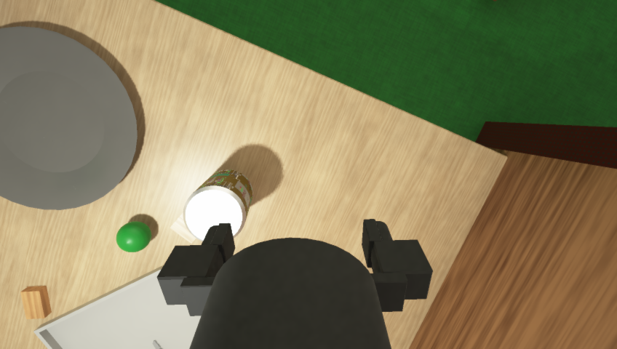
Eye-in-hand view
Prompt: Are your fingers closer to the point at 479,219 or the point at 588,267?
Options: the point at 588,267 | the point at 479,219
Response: the point at 588,267

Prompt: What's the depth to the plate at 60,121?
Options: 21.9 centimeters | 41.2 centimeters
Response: 41.2 centimeters

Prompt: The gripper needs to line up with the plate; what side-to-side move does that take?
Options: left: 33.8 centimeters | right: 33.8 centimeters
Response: left: 33.8 centimeters

